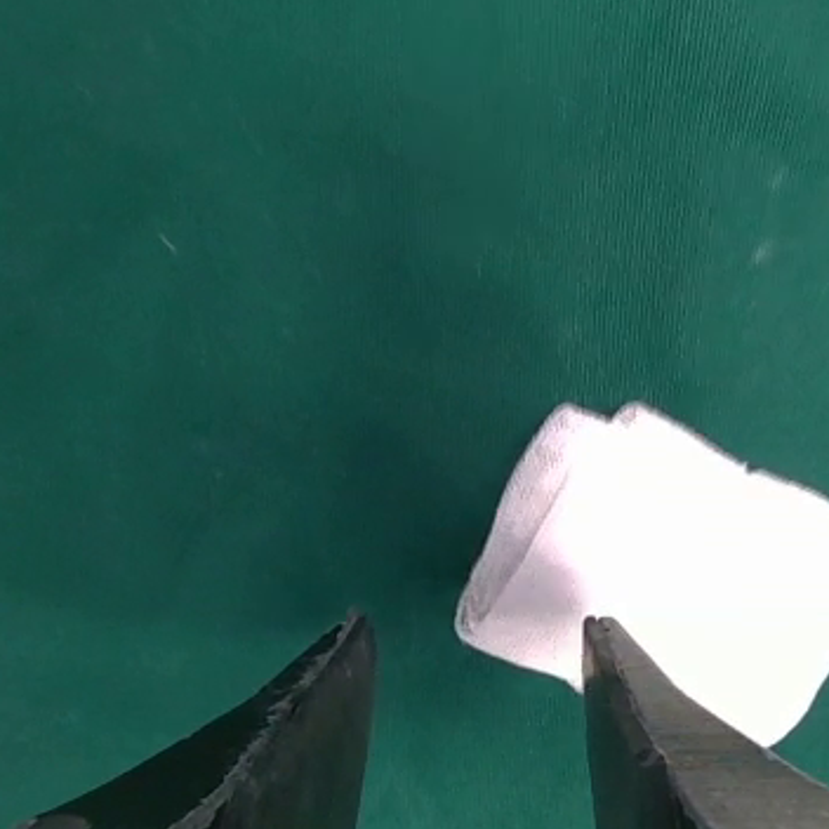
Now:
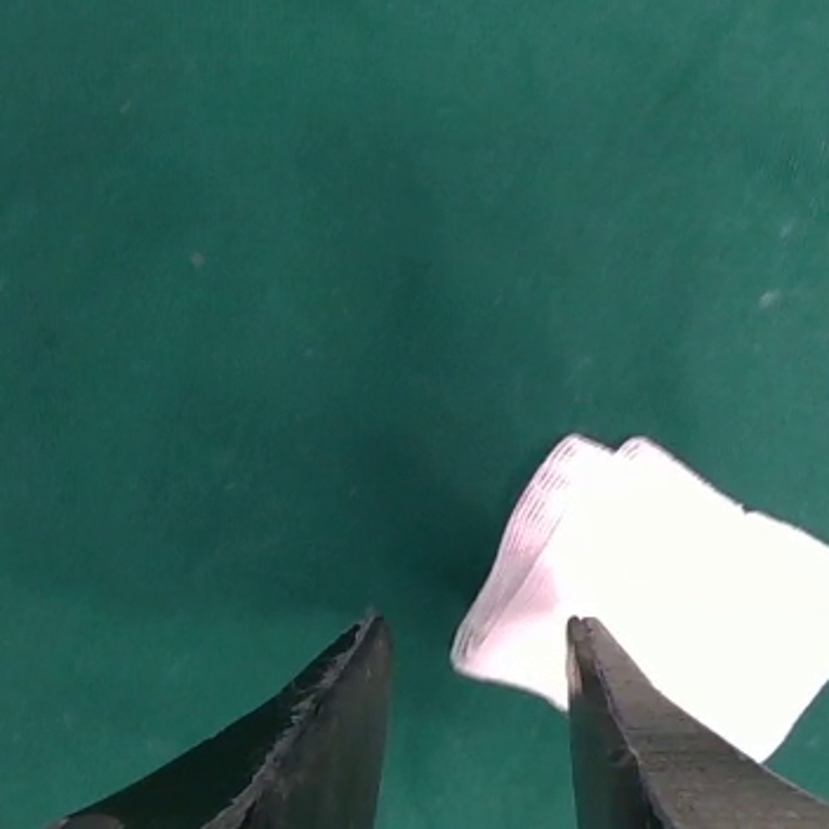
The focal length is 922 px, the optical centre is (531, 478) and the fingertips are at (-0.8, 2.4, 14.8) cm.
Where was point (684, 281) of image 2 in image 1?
[676, 230]
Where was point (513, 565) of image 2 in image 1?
[511, 538]
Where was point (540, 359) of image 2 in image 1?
[527, 327]
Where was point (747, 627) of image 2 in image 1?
[758, 596]
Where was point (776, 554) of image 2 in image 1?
[784, 519]
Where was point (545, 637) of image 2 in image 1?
[550, 612]
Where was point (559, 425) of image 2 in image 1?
[551, 394]
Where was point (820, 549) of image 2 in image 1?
out of view
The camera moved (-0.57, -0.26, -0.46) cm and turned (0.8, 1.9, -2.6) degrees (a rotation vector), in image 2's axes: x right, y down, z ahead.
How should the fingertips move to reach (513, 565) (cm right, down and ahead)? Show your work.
Same point in image 1: (511, 538)
Lens distortion: small
Corrected for the turn = (511, 538) rotated by (-0.8, -1.9, 2.6) degrees = (477, 549)
Shift in x = 477 − 513 = -36 px
Pixels from centre = 477 − 531 = -54 px
Depth = (focal length × move right − pixels from centre × move ahead) / shift = (922 × (-0.57) − (-54) × (-0.46)) / (-36) = (-525.54 − 24.84) / (-36) = -550.38 / (-36) = 15.3 cm
Right of the camera = (x − centre x) × depth / focal length = (513 − 531) × 15.3 / 922 = -0.3 cm
Down from the camera = (y − centre y) × depth / focal length = (565 − 478) × 15.3 / 922 = 1.4 cm
Offset = (right, down, depth) − fingertips = (-0.3, 1.4, 15.3) − (-0.8, 2.4, 14.8) = (0.5, -1.0, 0.5) cm
Between the fingers? maybe
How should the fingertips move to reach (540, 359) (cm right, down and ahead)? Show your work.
Same point in image 1: (527, 327)
Lens distortion: small
Corrected for the turn = (527, 327) rotated by (-0.8, -1.9, 2.6) degrees = (503, 339)
Shift in x = 503 − 540 = -37 px
Pixels from centre = 503 − 531 = -28 px
Depth = (focal length × move right − pixels from centre × move ahead) / shift = (922 × (-0.57) − (-28) × (-0.46)) / (-37) = (-525.54 − 12.88) / (-37) = -538.42 / (-37) = 14.6 cm
Right of the camera = (x − centre x) × depth / focal length = (540 − 531) × 14.6 / 922 = 0.1 cm
Down from the camera = (y − centre y) × depth / focal length = (359 − 478) × 14.6 / 922 = -1.9 cm
Offset = (right, down, depth) − fingertips = (0.1, -1.9, 14.6) − (-0.8, 2.4, 14.8) = (0.9, -4.3, -0.2) cm
Between the fingers? no
